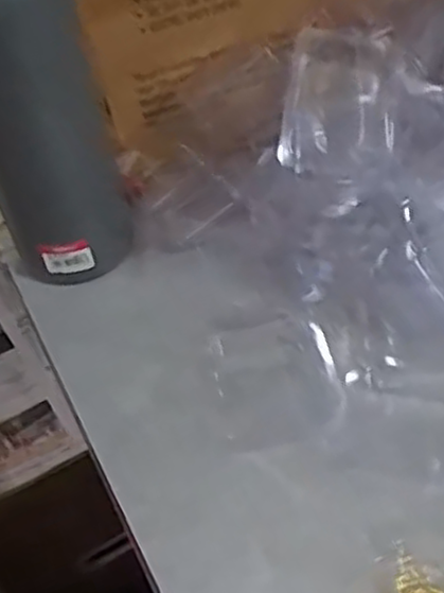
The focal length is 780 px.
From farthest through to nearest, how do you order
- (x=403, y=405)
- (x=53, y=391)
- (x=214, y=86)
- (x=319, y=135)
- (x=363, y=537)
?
(x=53, y=391) > (x=214, y=86) > (x=319, y=135) > (x=403, y=405) > (x=363, y=537)

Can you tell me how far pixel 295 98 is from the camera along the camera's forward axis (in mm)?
513

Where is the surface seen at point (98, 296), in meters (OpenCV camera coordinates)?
(-0.086, 0.000, 0.541)

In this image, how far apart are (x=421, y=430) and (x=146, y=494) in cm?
15.9

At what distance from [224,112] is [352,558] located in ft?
1.062

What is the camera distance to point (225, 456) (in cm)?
44.7

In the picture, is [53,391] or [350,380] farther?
[53,391]

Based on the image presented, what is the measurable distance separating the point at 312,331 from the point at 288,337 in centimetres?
1.6

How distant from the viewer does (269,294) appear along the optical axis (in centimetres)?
51.1

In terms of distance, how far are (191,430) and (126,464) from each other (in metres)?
0.044

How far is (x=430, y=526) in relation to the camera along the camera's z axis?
40.1 centimetres

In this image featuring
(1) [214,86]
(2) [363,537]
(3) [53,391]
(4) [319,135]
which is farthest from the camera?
(3) [53,391]

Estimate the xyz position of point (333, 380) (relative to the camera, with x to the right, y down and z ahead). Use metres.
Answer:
(0.067, 0.050, 0.467)

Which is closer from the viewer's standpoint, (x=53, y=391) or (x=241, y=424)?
(x=241, y=424)

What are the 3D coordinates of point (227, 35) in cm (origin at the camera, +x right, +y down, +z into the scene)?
(0.4, -18.5, 55.4)

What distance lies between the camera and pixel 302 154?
512mm

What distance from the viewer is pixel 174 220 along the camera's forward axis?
0.518m

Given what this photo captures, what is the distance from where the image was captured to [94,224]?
1.781 ft

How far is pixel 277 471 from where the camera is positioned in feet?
1.437

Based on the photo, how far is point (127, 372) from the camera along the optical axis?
0.486m

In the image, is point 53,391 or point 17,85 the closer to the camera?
point 17,85

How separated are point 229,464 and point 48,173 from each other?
22.5cm

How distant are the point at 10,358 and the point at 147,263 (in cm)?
48.8
